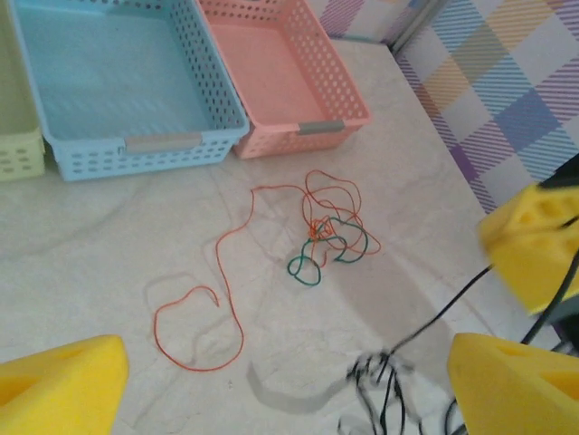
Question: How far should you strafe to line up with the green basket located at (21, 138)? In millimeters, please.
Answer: 229 millimetres to the left, approximately.

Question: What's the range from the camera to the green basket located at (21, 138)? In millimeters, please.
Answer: Roughly 305 millimetres from the viewpoint.

